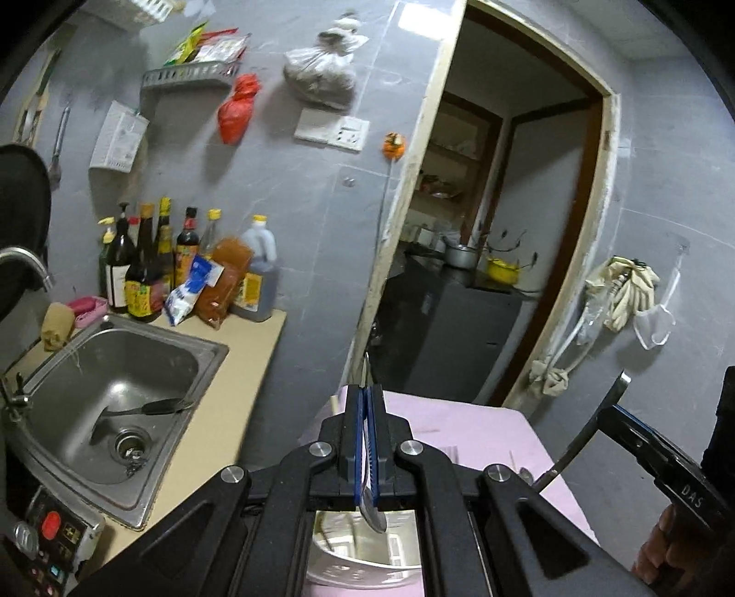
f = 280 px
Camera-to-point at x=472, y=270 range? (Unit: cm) 146.1 centimeters
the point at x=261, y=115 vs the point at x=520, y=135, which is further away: The point at x=520, y=135
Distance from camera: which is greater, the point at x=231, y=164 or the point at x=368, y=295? The point at x=368, y=295
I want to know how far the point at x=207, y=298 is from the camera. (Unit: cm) 57.4 centimeters
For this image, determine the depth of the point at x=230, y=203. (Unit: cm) 62.3 centimeters
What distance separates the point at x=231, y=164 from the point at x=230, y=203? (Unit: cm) 10.3 centimeters
